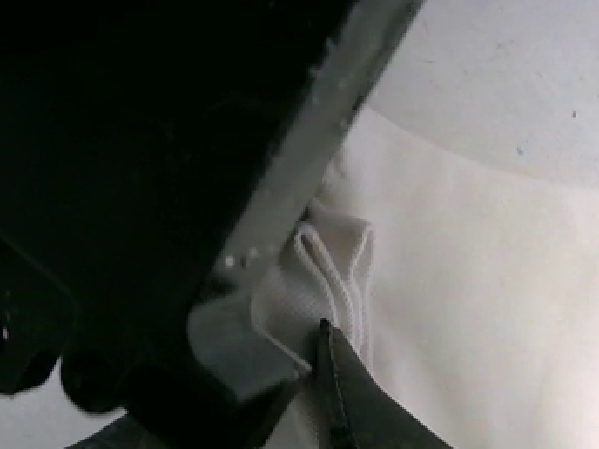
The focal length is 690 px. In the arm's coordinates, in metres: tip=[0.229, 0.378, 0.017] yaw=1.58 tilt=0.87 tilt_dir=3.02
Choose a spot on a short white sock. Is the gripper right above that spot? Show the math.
Short white sock: at (547, 322)
Where the gripper would land: (282, 341)
Error right in the picture ~ 0.066 m
Error up in the picture ~ 0.003 m
Picture right, in the arm's axes = (cos(yaw), sin(yaw)) = (cos(1.58), sin(1.58)) = (-0.009, 1.000)
Picture up, in the arm's axes = (-sin(yaw), cos(yaw)) = (-1.000, -0.009)
Move = error right * picture right + error up * picture up = 0.066 * (-0.009, 1.000) + 0.003 * (-1.000, -0.009) = (-0.004, 0.066) m
New position = tip + move = (0.229, 0.378) + (-0.004, 0.066) = (0.225, 0.444) m
Distance to move = sqrt((-0.004)**2 + 0.066**2) = 0.066 m
Lined up (within 0.02 m)? 0.066 >= 0.02, so no
